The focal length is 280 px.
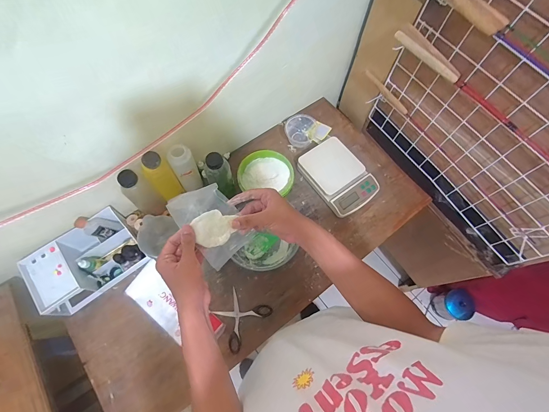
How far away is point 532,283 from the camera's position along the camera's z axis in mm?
1191

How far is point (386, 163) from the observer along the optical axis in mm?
889

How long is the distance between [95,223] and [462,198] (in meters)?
0.989

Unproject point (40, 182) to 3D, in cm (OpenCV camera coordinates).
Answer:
(-45.8, -4.5, 54.9)

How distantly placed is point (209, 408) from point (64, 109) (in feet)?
1.702

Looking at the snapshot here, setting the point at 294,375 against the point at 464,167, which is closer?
the point at 294,375

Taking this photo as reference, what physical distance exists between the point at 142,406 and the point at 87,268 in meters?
0.340

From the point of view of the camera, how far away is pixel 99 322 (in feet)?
2.254

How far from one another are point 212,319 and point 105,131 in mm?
483

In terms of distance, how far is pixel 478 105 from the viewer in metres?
0.637

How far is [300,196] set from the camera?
2.751ft

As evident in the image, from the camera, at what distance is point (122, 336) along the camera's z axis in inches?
26.53

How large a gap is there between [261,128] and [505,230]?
2.394 ft

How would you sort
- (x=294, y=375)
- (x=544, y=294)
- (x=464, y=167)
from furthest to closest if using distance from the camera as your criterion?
(x=544, y=294), (x=464, y=167), (x=294, y=375)

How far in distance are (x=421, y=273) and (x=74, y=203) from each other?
49.02 inches

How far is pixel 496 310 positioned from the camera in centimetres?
138.1

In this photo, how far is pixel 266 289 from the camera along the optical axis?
727 millimetres

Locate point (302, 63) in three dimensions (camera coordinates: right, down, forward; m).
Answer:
(0.091, -0.459, 0.900)

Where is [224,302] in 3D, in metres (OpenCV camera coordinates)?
(-0.129, 0.247, 0.718)

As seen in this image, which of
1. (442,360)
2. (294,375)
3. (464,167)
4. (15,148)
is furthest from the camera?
(464,167)

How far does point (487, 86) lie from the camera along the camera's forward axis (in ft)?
1.990

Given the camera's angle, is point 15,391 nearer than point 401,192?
Yes

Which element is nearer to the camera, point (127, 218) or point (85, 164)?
point (85, 164)
